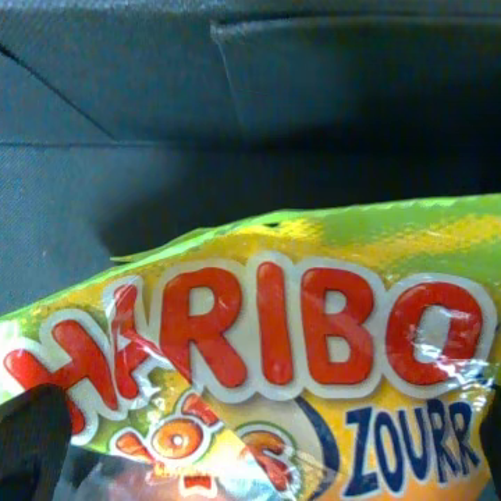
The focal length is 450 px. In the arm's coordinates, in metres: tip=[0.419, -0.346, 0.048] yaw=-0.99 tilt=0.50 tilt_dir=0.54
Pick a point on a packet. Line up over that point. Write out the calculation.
Packet: at (274, 359)
Going straight down, the gripper lands at: (269, 411)
Error right in the image ~ 0.001 m
Error up in the image ~ 0.014 m
Image right, in the arm's axes = (cos(yaw), sin(yaw)) = (cos(-0.99), sin(-0.99)) = (0.549, -0.836)
Image up, in the arm's axes = (-sin(yaw), cos(yaw)) = (0.836, 0.549)
Move = error right * image right + error up * image up = 0.001 * (0.549, -0.836) + 0.014 * (0.836, 0.549) = (0.012, 0.007) m
Goal = tip + move = (0.419, -0.346) + (0.012, 0.007) = (0.431, -0.339) m
Distance to move = sqrt(0.012**2 + 0.007**2) = 0.014 m
Lined up already (within 0.02 m)? 0.014 < 0.02, so yes
